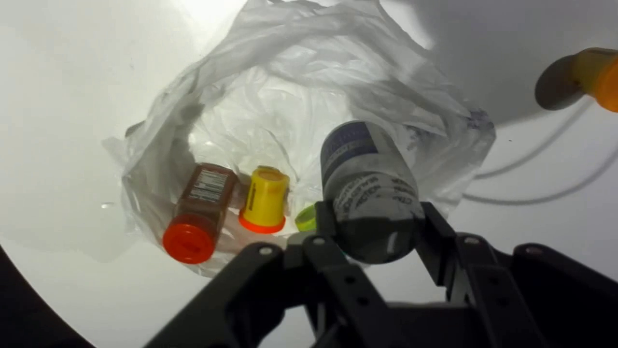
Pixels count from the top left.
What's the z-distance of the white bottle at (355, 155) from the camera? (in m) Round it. Approx. 0.17m
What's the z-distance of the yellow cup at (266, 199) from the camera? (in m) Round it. Approx. 0.36m
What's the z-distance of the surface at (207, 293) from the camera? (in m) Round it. Approx. 0.10m
